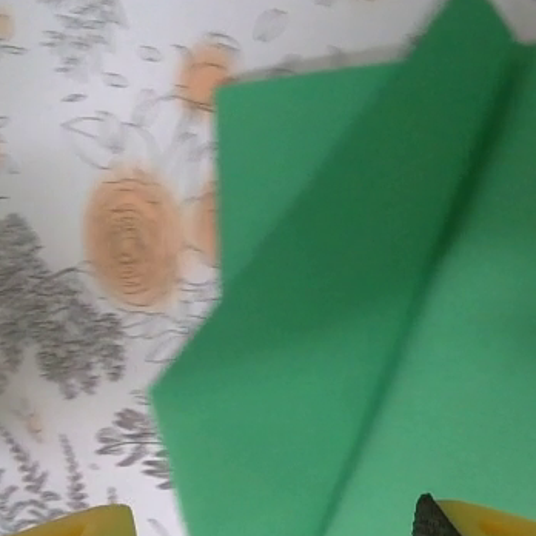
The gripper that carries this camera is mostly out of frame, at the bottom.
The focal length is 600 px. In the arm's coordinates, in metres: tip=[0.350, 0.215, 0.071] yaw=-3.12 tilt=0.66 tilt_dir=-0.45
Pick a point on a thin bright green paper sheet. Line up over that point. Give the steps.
Thin bright green paper sheet: pixel (399, 345)
Where the gripper would land: (417, 419)
Gap right in the picture ≈ -0.005 m
Gap up in the picture ≈ 0.017 m
Picture right, in the arm's axes = (cos(yaw), sin(yaw)) = (cos(-3.12), sin(-3.12)) = (-1.000, -0.022)
Picture up, in the arm's axes = (-sin(yaw), cos(yaw)) = (0.022, -1.000)
Move = gap right · picture right + gap up · picture up = -0.005 · (-1.000, -0.022) + 0.017 · (0.022, -1.000) = (0.005, -0.017) m
Target = tip + move = (0.350, 0.215) + (0.005, -0.017) = (0.355, 0.198) m
Length of the move = √(0.005² + (-0.017)²) = 0.018 m
Lined up before moving (within 0.02 m)? 0.018 < 0.02, so yes
